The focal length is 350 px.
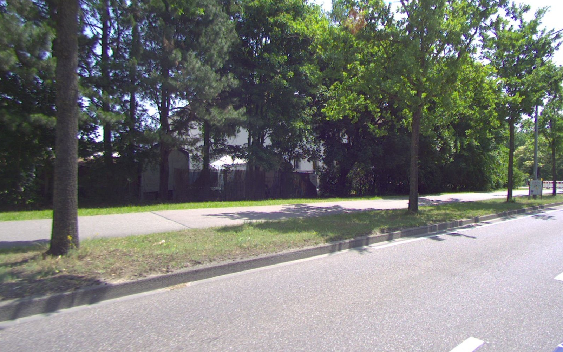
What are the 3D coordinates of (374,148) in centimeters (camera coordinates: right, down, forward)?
(548, -158, 2026)

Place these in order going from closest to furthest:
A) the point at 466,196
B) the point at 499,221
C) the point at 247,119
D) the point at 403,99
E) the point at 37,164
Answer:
the point at 403,99
the point at 499,221
the point at 247,119
the point at 37,164
the point at 466,196

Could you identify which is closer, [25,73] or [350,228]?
[350,228]

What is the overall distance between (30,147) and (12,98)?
210cm

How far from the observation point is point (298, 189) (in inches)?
975

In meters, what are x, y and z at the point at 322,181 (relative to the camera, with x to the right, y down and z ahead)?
(3.20, 0.40, 27.29)

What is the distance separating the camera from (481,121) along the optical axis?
17.9 m

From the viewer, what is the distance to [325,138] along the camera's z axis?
21756 mm

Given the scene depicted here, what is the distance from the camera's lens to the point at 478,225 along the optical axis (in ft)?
33.1

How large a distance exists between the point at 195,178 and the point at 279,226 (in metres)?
12.3

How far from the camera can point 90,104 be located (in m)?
12.7

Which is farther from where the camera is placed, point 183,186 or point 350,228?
point 183,186

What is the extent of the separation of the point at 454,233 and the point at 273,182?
16231 millimetres

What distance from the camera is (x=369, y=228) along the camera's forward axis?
8.16m

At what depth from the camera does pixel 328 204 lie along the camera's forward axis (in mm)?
13845

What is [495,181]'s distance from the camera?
120ft

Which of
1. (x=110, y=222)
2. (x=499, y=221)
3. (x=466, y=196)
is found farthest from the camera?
(x=466, y=196)

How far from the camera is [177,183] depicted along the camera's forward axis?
62.8 feet

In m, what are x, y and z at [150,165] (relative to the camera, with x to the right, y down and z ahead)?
(-7.88, -0.58, 21.28)

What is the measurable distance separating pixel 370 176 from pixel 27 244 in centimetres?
2608

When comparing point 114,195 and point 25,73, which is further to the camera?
point 114,195

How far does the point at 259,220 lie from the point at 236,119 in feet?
28.7

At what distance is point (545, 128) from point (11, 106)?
109ft
